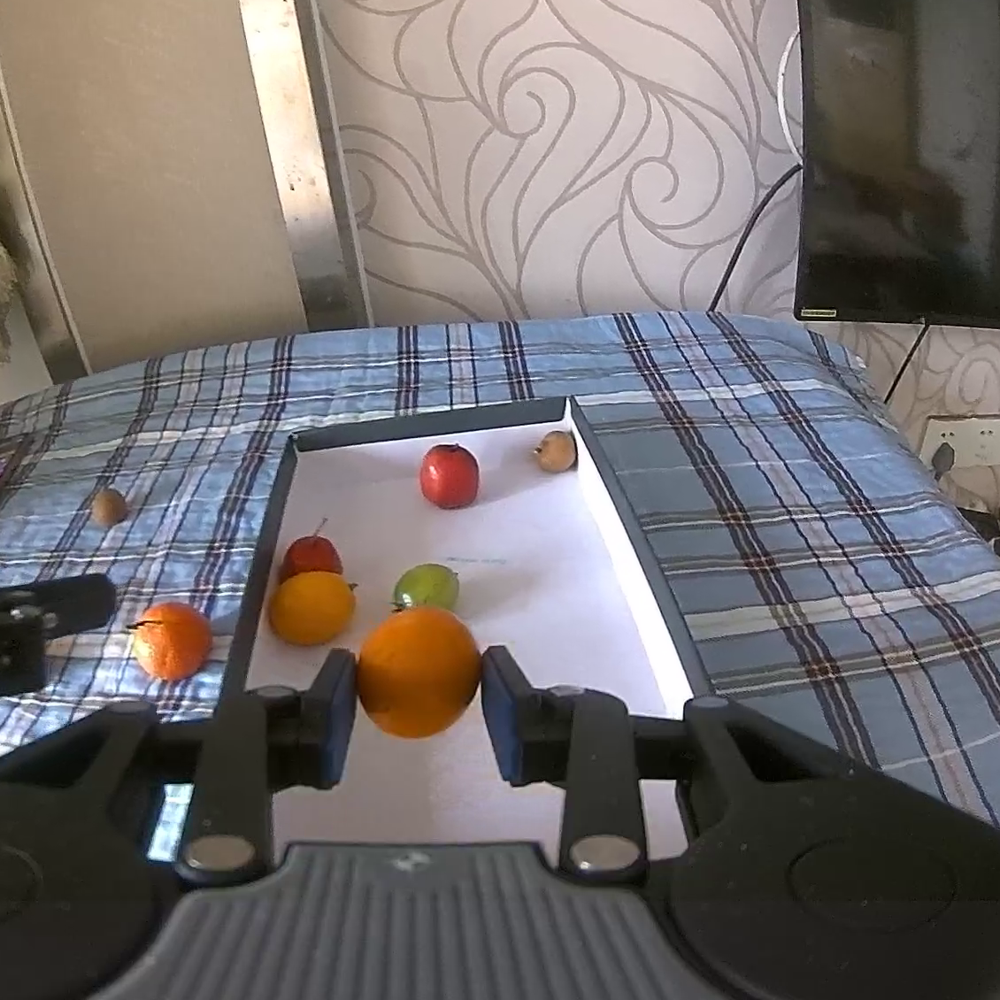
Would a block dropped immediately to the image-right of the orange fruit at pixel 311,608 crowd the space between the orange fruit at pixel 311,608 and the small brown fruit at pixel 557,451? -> Yes.
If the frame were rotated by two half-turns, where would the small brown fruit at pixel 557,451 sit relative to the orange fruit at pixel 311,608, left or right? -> Right.
